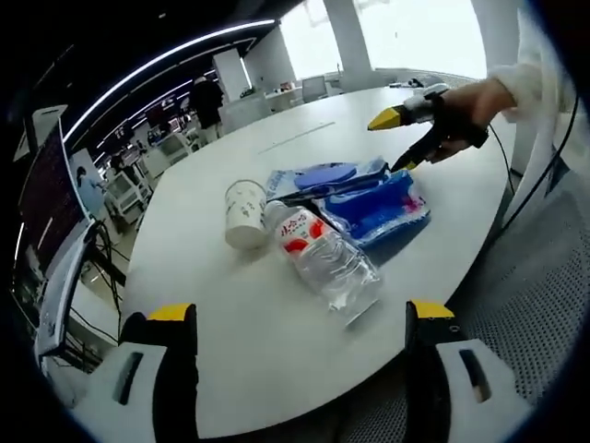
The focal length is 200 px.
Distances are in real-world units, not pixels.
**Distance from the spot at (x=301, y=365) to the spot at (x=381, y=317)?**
Close to 8.6 cm.

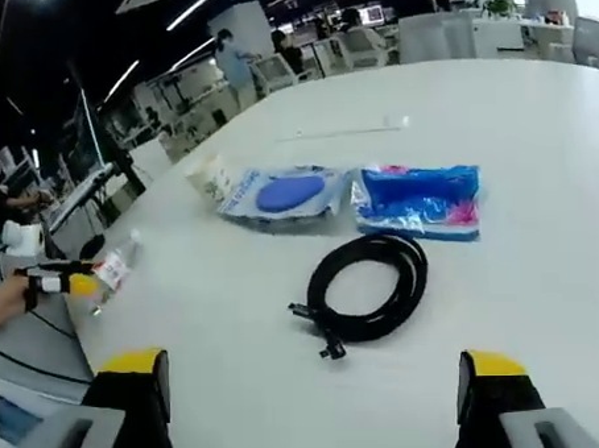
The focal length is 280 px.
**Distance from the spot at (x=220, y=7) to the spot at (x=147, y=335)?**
Close to 585.6 cm.

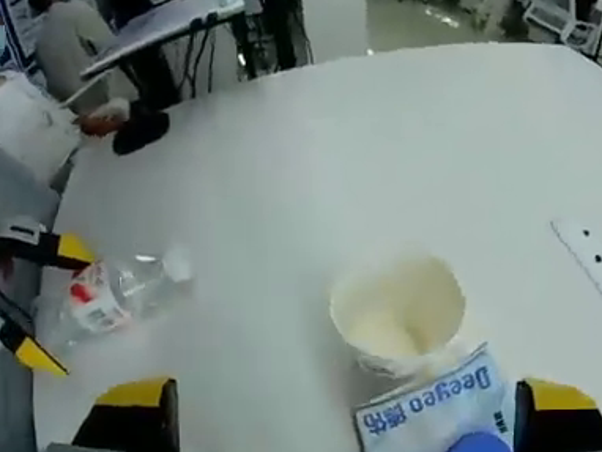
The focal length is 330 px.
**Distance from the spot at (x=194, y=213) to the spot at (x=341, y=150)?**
Close to 17.9 cm.

